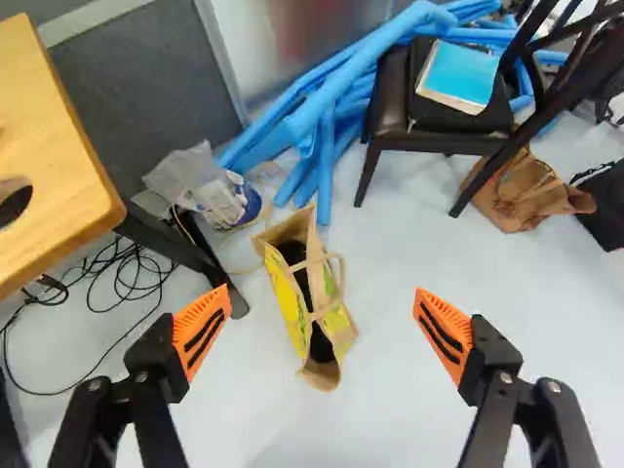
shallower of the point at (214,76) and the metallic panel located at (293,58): the point at (214,76)
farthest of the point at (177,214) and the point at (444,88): the point at (177,214)
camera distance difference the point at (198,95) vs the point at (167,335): 26.7 inches
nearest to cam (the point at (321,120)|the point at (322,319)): the point at (322,319)
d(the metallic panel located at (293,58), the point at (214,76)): 14.0 inches
